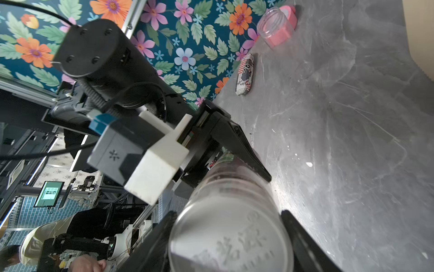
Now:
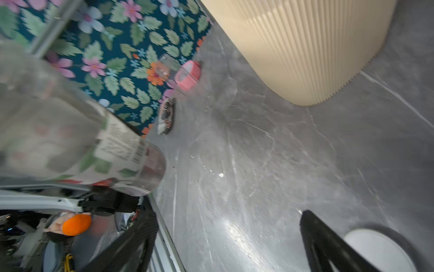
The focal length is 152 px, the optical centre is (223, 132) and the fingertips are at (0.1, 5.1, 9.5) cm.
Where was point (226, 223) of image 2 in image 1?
[308, 214]
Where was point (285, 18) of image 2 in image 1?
out of view
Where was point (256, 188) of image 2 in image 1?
[358, 199]
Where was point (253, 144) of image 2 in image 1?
[367, 146]
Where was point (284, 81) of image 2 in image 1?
out of view
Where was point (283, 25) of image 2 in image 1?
out of view
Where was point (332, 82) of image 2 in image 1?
out of view
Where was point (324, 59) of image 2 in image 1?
out of view
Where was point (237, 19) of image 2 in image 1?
out of view
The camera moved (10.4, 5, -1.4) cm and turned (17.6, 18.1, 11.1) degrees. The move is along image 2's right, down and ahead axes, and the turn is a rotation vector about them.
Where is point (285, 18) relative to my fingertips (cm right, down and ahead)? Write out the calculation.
In image 1: out of view, so can't triangulate
Estimated depth ≈ 15.5 cm
Right of the camera ≈ 6.2 cm
Down from the camera ≈ -10.9 cm
From the fingertips = (right, down, depth) - fingertips = (6.2, -10.9, 15.5) - (0.1, 5.1, 9.5) = (6.1, -16.0, 6.0) cm
Would closing now pinch that exact spot? no
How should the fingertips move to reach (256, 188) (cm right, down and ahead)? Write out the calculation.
In image 1: (358, 199)
Lens distortion: small
Without the rotation = (358, 199) rotated by (-17.6, -18.1, -11.1) degrees = (315, 218)
Disparity in x = 315 - 256 = 59 px
Pixels from centre = 315 - 223 = 92 px
Depth = (focal length * move right - pixels from centre * move ahead) / disparity = (152 * 10.4 - 92 * (-1.4)) / 59 = (1580.8 - (-128.8)) / 59 = 1709.6 / 59 = 29.0 cm
Right of the camera ≈ 6.3 cm
Down from the camera ≈ 9.9 cm
From the fingertips = (right, down, depth) - fingertips = (6.3, 9.9, 29.0) - (0.1, 5.1, 9.5) = (6.2, 4.8, 19.5) cm
Would closing now pinch that exact spot? no
